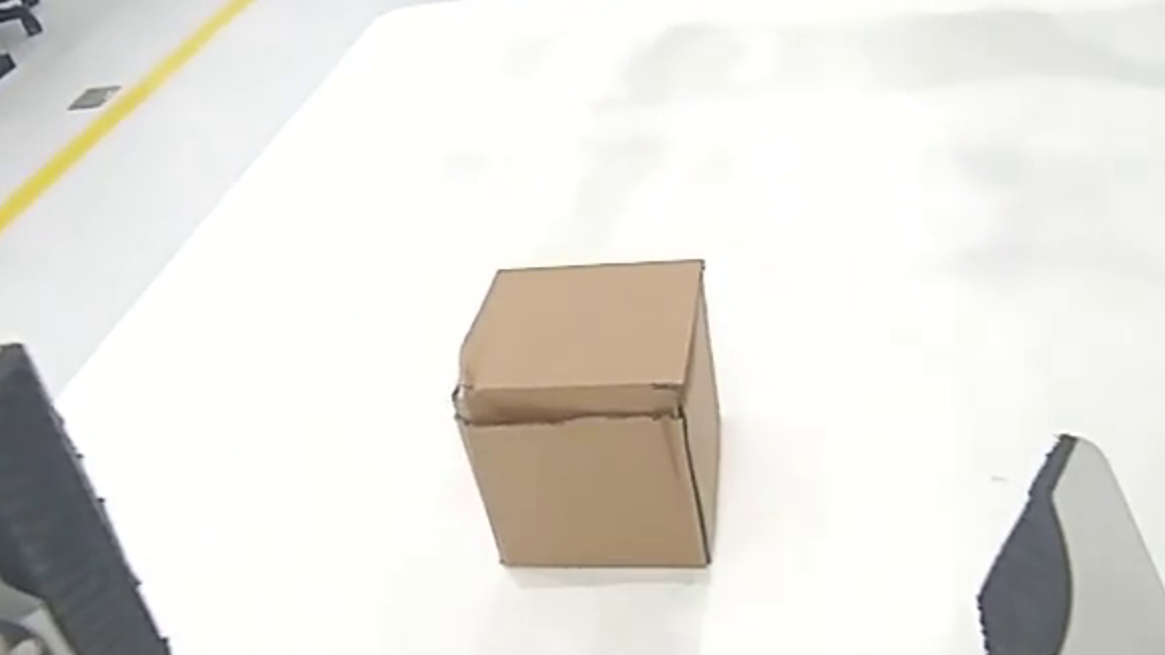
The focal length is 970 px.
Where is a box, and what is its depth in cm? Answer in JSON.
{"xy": [591, 396], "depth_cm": 30.7}
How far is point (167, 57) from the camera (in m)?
2.79
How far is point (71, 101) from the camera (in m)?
2.71
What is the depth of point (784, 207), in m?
0.51
